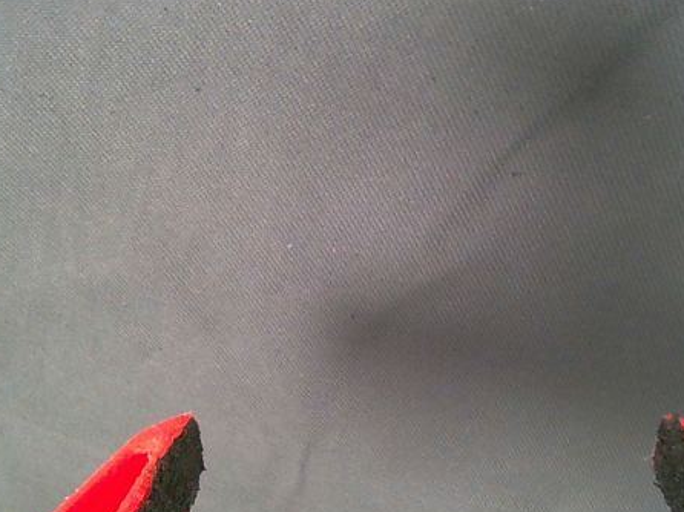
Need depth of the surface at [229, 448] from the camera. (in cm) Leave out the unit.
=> 18.8
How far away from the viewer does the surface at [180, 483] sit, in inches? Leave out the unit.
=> 3.4
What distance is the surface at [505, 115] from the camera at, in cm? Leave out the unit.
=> 12.9
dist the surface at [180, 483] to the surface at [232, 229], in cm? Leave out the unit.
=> 7.7
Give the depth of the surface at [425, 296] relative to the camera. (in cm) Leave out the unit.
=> 15.2
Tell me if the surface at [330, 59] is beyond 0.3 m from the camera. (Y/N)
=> N
